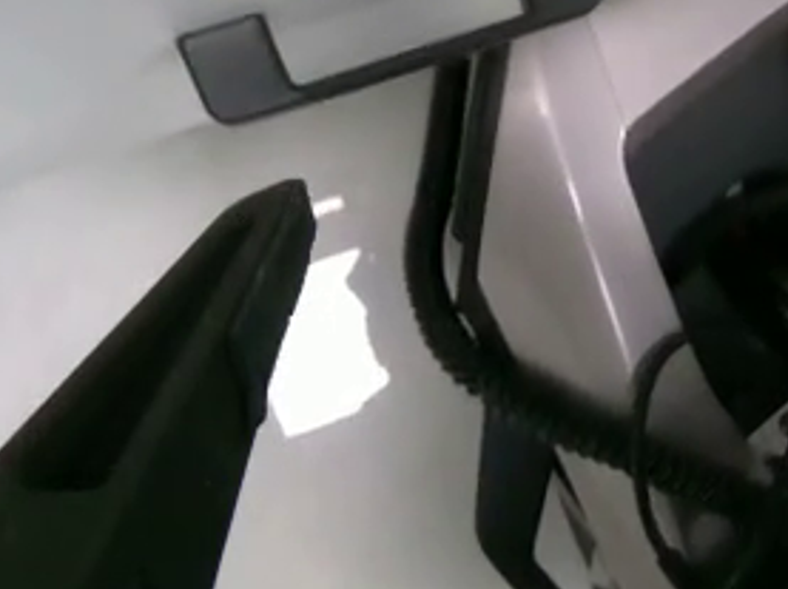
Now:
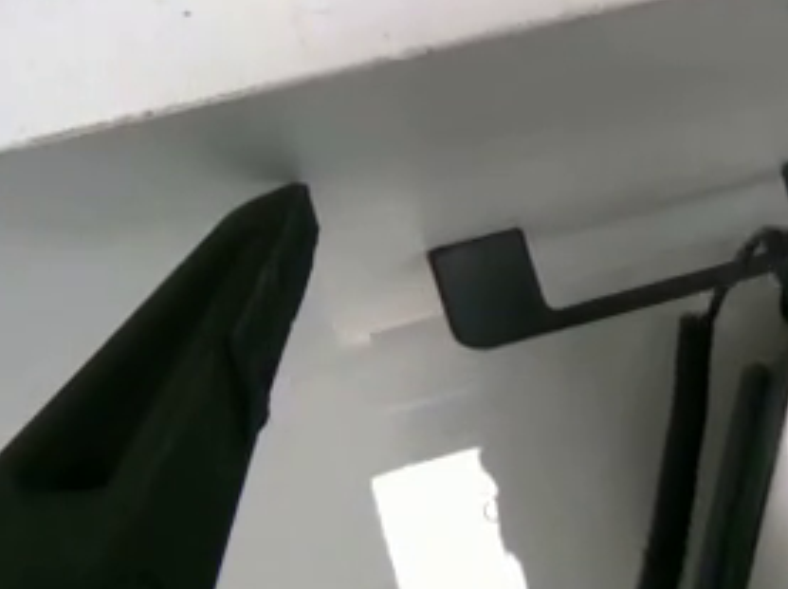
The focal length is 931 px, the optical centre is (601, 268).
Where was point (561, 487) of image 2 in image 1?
[350, 170]
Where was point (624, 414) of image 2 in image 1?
[406, 98]
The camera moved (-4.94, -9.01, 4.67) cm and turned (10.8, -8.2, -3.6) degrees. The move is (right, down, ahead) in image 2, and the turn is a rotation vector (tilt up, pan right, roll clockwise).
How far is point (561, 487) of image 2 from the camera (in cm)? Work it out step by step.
In image 1: (350, 170)
Lens distortion: small
Corrected for the turn = (350, 170) rotated by (-10.8, 8.2, 3.6) degrees = (490, 335)
Shift in y = 335 - 487 = -152 px
Pixels from centre = 335 - 268 = 67 px
Depth = (focal length * move down - pixels from centre * move ahead) / shift = (931 * (-9.01) - 67 * 4.67) / (-152) = (-8388.31 - 312.89) / (-152) = -8701.2 / (-152) = 57.2 cm
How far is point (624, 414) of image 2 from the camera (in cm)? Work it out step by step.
In image 1: (406, 98)
Lens distortion: small
Corrected for the turn = (406, 98) rotated by (-10.8, 8.2, 3.6) degrees = (550, 270)
Shift in y = 270 - 414 = -144 px
Pixels from centre = 270 - 268 = 2 px
Depth = (focal length * move down - pixels from centre * move ahead) / shift = (931 * (-9.01) - 2 * 4.67) / (-144) = (-8388.31 - 9.34) / (-144) = -8397.65 / (-144) = 58.3 cm
